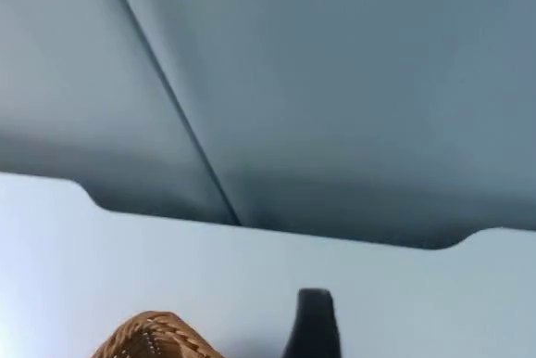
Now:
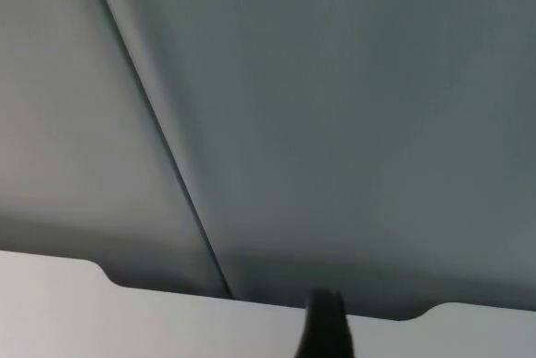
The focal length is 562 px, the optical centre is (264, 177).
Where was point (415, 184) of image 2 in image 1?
[466, 85]
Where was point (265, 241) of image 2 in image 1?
[272, 159]
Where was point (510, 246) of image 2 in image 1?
out of view
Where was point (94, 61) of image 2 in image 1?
out of view
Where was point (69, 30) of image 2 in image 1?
out of view
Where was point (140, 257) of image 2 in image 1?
[130, 176]
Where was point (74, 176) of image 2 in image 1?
[38, 83]
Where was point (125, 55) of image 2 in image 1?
out of view
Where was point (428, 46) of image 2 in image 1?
out of view
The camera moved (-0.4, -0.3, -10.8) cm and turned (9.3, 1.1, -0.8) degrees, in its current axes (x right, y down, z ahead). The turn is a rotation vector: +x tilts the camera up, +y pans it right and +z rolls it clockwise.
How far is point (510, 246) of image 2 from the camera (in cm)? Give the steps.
In image 1: out of view, so can't triangulate
Depth by eye ≈ 54.5 cm
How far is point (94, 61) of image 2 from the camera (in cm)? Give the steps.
In image 1: out of view, so can't triangulate
Depth by eye ≈ 46.4 cm
